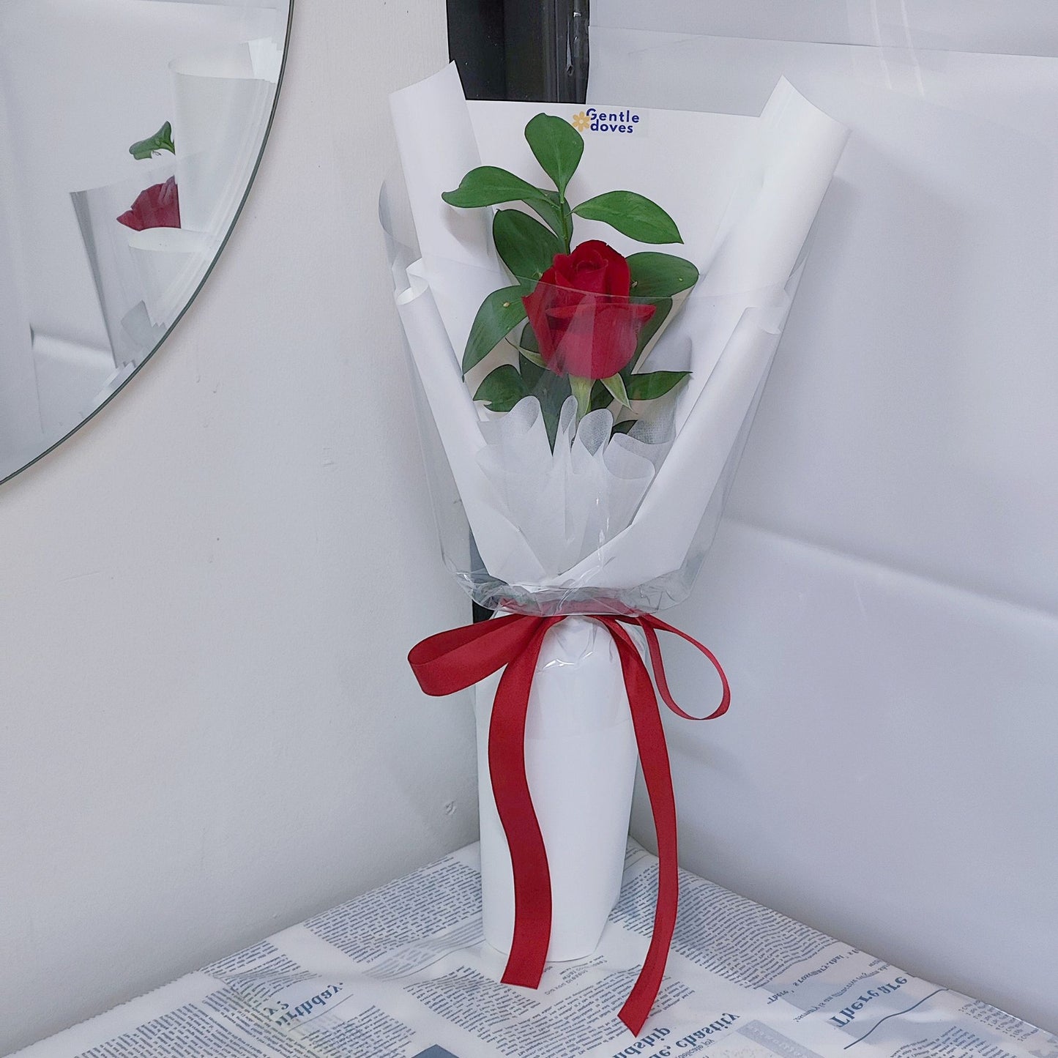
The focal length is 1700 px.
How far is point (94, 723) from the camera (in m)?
0.861
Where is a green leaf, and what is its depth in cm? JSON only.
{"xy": [506, 192], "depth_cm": 79.9}
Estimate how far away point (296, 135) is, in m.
0.880
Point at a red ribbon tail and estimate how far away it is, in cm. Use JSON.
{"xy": [660, 825], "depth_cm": 86.1}
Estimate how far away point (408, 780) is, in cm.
101.7
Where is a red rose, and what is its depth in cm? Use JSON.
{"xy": [586, 312], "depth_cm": 76.9}
